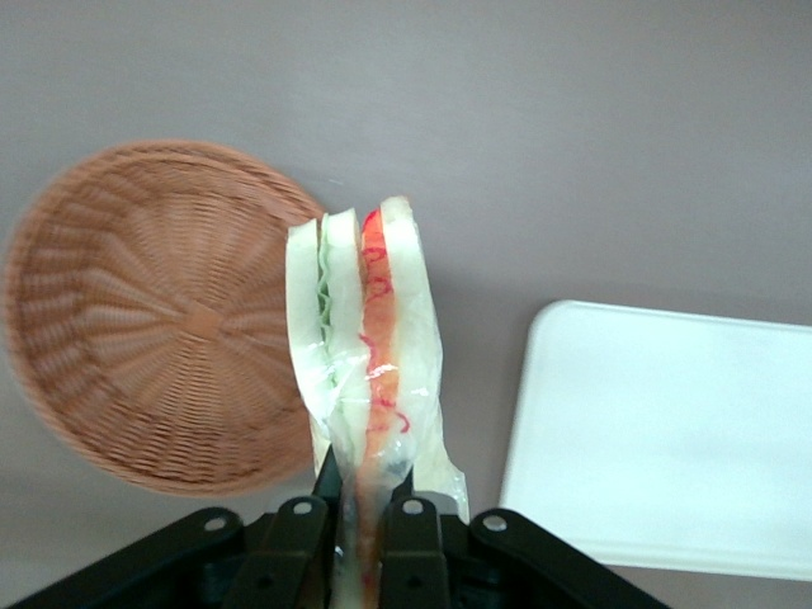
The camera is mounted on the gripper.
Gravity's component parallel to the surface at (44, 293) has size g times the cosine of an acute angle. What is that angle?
~32°
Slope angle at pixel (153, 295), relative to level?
~1°
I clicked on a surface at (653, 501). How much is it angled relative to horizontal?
~0°
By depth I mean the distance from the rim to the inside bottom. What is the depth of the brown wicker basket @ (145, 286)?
~0.044 m
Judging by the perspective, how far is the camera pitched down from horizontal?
~78°
